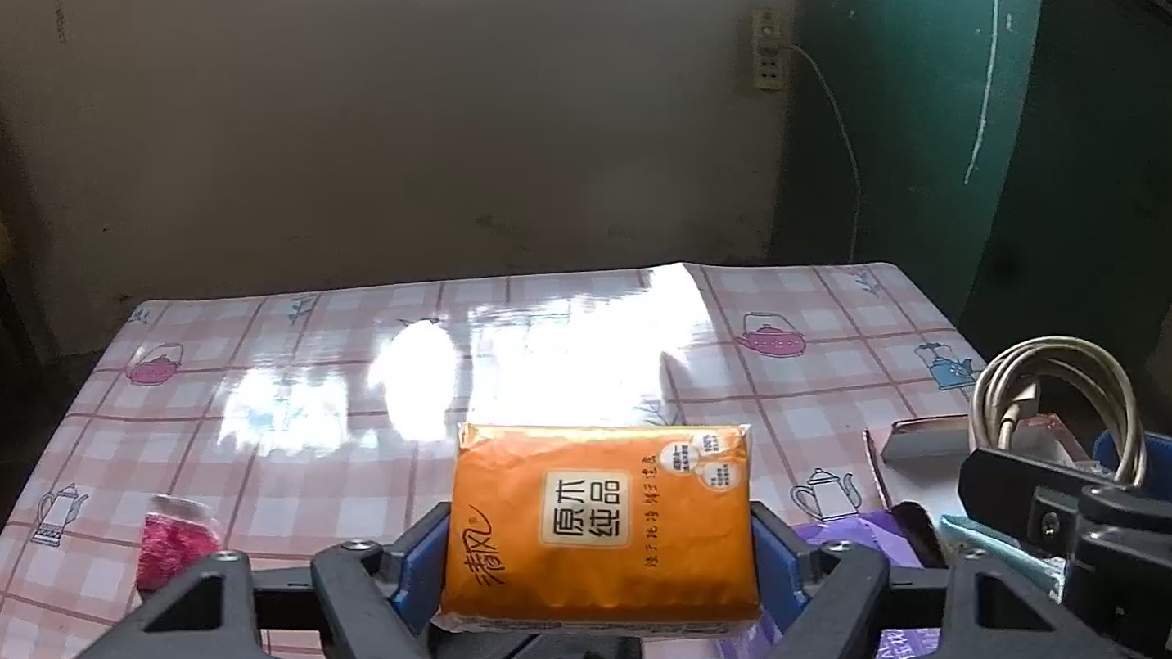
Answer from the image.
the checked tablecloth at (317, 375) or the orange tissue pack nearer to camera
The orange tissue pack.
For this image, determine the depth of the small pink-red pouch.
About 26.7 cm.
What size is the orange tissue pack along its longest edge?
About 6.5 cm.
